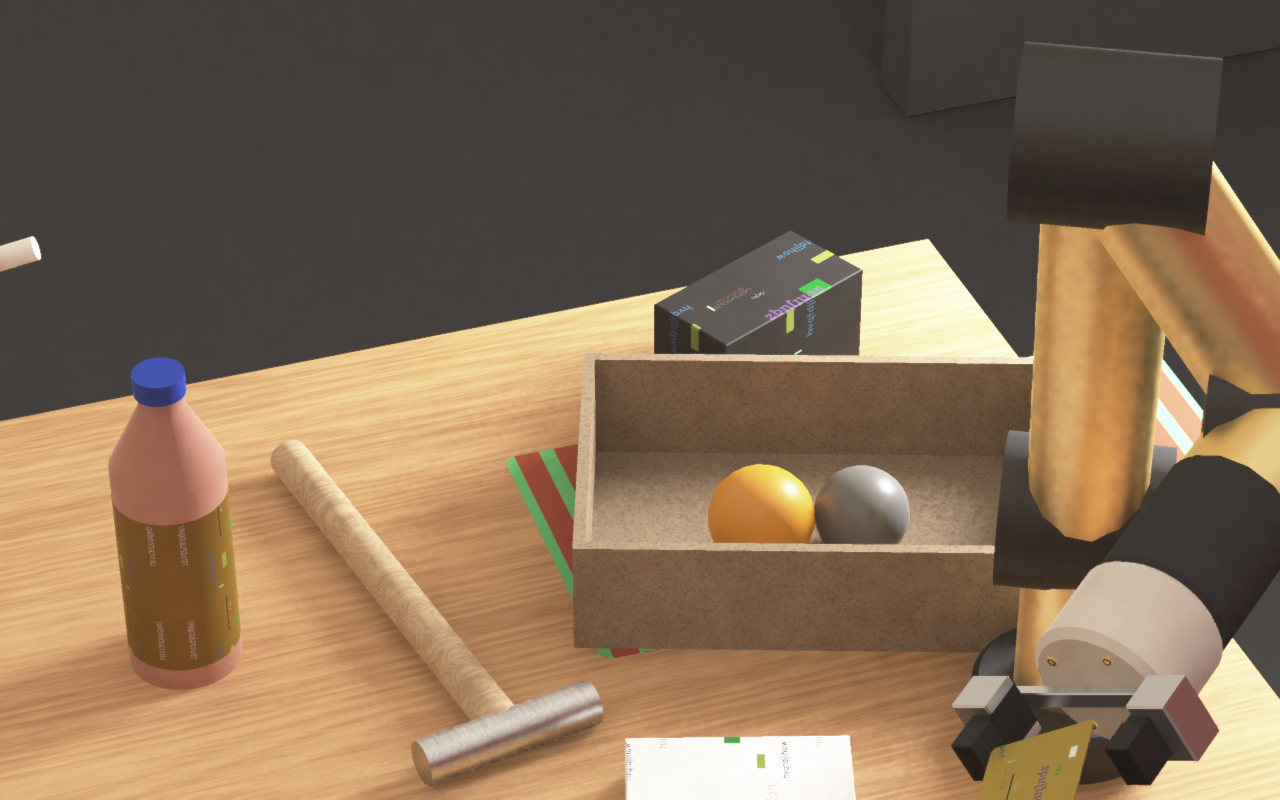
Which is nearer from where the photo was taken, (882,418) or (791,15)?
(882,418)

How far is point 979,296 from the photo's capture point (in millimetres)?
3893

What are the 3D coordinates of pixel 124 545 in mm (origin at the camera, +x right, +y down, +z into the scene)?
(-296, 84, 2008)

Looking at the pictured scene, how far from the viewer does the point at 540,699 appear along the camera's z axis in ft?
6.59

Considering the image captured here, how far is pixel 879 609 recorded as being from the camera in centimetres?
206.4

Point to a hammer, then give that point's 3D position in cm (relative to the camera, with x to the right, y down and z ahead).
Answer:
(435, 641), at (-12.0, 14.2, 205.4)

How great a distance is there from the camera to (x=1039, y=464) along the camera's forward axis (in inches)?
73.61

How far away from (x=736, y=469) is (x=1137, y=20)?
7.031 ft

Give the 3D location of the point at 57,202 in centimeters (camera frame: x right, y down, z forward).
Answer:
(-67.5, -22.9, 405.6)

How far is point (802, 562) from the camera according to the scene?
6.709 feet

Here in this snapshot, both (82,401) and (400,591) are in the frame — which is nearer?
(400,591)

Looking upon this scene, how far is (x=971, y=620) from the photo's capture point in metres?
2.07

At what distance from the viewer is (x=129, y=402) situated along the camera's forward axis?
229.2 cm

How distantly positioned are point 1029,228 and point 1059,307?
2.29 metres

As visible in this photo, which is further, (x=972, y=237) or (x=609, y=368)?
(x=972, y=237)

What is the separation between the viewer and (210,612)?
2031 millimetres

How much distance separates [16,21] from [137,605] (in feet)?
8.19

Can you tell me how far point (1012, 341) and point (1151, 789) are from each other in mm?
1864
